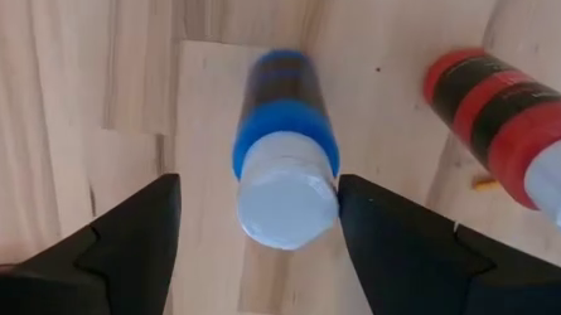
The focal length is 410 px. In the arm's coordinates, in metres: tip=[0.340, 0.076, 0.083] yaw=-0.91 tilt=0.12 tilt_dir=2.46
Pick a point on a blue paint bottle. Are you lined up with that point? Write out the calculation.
Blue paint bottle: at (284, 148)
Going straight down, the gripper lands at: (262, 195)
Gap right in the picture ≈ 0.005 m
Gap up in the picture ≈ 0.011 m
Picture right, in the arm's axes = (cos(yaw), sin(yaw)) = (cos(-0.91), sin(-0.91)) = (0.614, -0.790)
Picture up, in the arm's axes = (-sin(yaw), cos(yaw)) = (0.790, 0.614)
Move = gap right × picture right + gap up × picture up = 0.005 × (0.614, -0.790) + 0.011 × (0.790, 0.614) = (0.012, 0.003) m
Target = tip + move = (0.340, 0.076) + (0.012, 0.003) = (0.352, 0.079) m
Distance to move = √(0.012² + 0.003²) = 0.012 m
Lined up (within 0.02 m)? 0.012 < 0.02, so yes
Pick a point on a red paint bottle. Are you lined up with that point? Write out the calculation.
Red paint bottle: at (518, 134)
Going straight down, the gripper lands at: (262, 195)
Gap right in the picture ≈ 0.077 m
Gap up in the picture ≈ 0.009 m
Picture right, in the arm's axes = (cos(yaw), sin(yaw)) = (cos(-0.91), sin(-0.91)) = (0.614, -0.790)
Picture up, in the arm's axes = (-sin(yaw), cos(yaw)) = (0.790, 0.614)
Move = gap right × picture right + gap up × picture up = 0.077 × (0.614, -0.790) + 0.009 × (0.790, 0.614) = (0.054, -0.055) m
Target = tip + move = (0.340, 0.076) + (0.054, -0.055) = (0.394, 0.021) m
Distance to move = √(0.054² + (-0.055)²) = 0.077 m
Lined up (within 0.02 m)? 0.077 ≥ 0.02, so no
